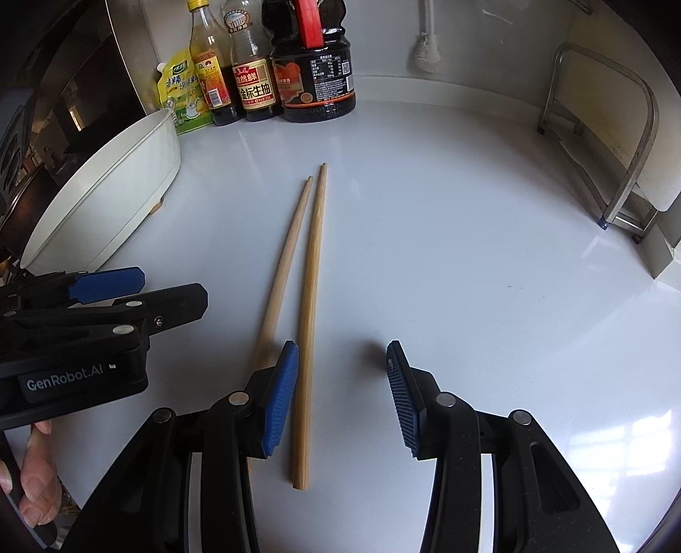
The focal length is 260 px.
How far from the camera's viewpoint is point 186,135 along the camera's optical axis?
0.356 meters

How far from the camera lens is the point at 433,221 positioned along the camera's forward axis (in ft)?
0.564

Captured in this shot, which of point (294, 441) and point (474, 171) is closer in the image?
point (294, 441)

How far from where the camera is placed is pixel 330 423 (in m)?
0.113

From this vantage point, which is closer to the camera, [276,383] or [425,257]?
[276,383]

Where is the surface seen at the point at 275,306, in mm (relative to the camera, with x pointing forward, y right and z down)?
(145, -38, 9)

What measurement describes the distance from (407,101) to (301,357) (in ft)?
1.239

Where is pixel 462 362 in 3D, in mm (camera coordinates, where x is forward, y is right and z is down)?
(121, 62, 37)

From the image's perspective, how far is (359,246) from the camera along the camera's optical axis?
166 millimetres

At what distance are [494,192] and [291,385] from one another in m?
0.212

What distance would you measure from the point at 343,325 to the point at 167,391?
0.117 metres

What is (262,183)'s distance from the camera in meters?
0.217

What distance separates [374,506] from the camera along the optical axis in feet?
0.292

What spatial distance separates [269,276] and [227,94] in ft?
1.111

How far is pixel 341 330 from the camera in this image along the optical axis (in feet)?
0.452

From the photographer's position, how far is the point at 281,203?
0.198 m

